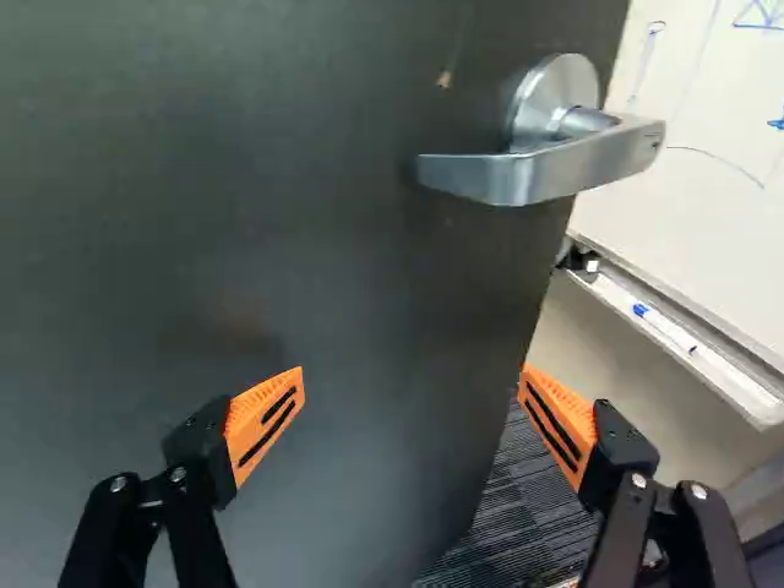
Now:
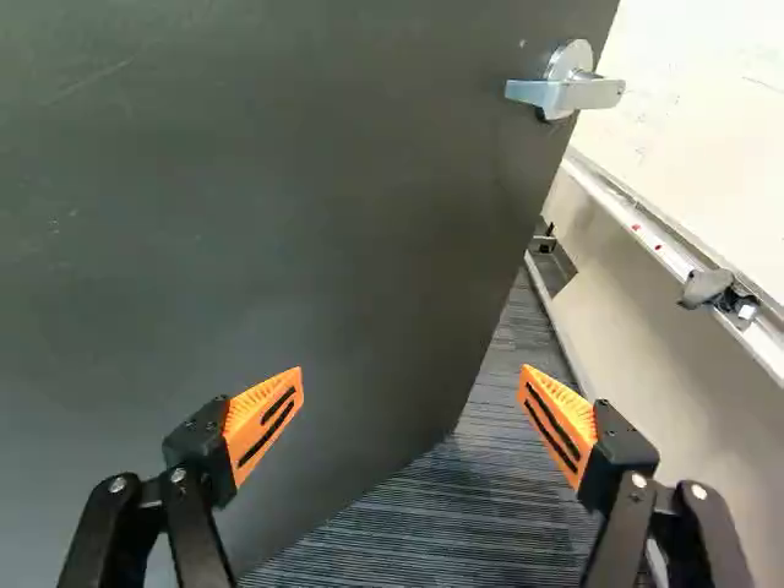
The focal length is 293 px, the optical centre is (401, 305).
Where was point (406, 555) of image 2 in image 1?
out of view
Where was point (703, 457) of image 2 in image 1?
[611, 397]
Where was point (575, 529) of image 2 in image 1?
[533, 502]
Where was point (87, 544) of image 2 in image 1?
on the gripper
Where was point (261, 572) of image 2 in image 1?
out of view
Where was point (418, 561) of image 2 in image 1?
out of view
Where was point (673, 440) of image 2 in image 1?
[586, 390]
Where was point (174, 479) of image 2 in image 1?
on the gripper
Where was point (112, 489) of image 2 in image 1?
on the gripper
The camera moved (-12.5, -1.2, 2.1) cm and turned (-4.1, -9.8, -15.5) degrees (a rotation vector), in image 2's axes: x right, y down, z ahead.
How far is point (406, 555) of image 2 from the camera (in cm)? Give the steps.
In image 1: out of view, so can't triangulate
Depth ≈ 76.2 cm
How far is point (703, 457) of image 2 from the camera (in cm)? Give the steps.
In image 1: (611, 397)
Lens distortion: too large to triangulate
Depth ≈ 71.5 cm
